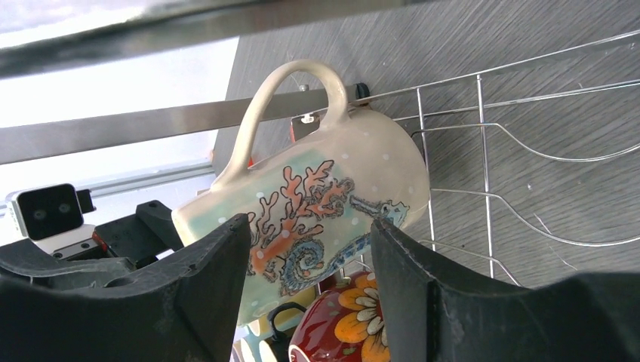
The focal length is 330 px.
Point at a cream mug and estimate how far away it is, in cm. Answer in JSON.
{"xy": [347, 177], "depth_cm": 18.1}
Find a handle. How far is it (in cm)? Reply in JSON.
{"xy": [336, 116], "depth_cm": 20.2}
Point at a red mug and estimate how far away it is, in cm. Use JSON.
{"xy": [340, 332], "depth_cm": 23.4}
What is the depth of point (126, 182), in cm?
86.3
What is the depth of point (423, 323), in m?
0.077
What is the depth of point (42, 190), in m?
0.265
